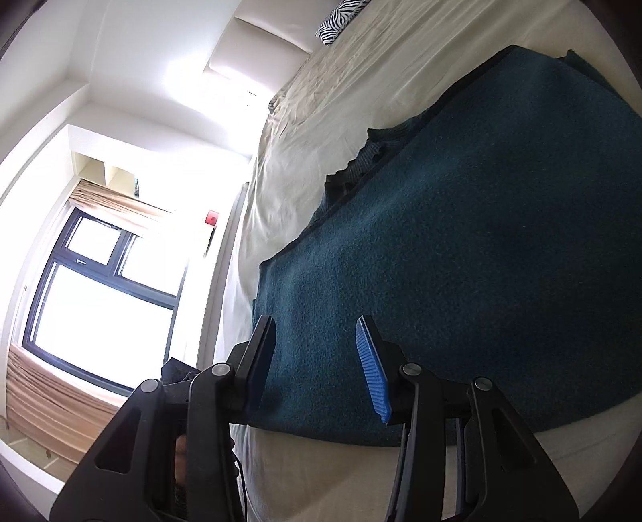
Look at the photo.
How far back from the lens is the spot at [239, 55]? Report lengths in cm.
Answer:
Measured from the camera, the spot at [239, 55] is 110.5 cm away.
I want to know how far the spot at [323, 357] is from the camera. Report lengths in cm.
Answer:
From the viewpoint of this photo, the spot at [323, 357] is 19.3 cm away.
Which sits in front relative to the camera, the spot at [528, 201] or the spot at [178, 347]?
Answer:
Comparing the spot at [528, 201] and the spot at [178, 347], the smaller distance from the camera belongs to the spot at [528, 201].
